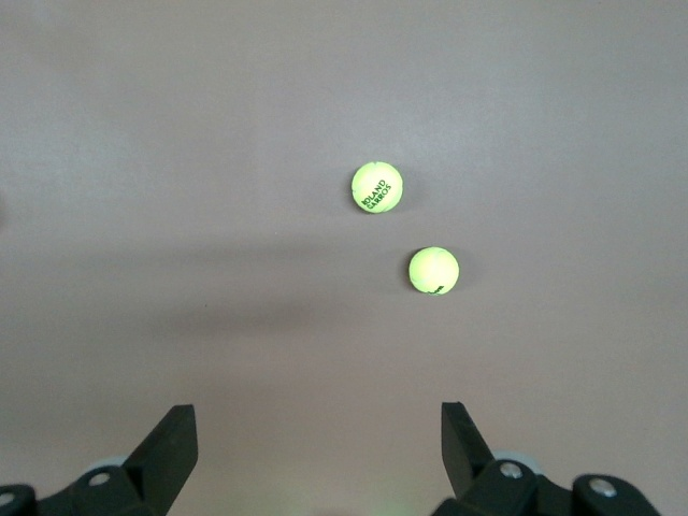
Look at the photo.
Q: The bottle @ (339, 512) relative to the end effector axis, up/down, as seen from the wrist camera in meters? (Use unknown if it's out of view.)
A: unknown
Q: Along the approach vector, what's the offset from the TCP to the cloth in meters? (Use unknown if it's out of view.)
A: unknown
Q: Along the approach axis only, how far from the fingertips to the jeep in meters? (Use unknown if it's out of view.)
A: unknown
Q: Point to a printed ball. (Use unknown if it's out of view.)
A: (378, 188)
Q: Where in the image do you see a plain ball, and how far from the camera (in meters)? (Use unknown if it's out of view.)
A: (432, 269), 0.565 meters
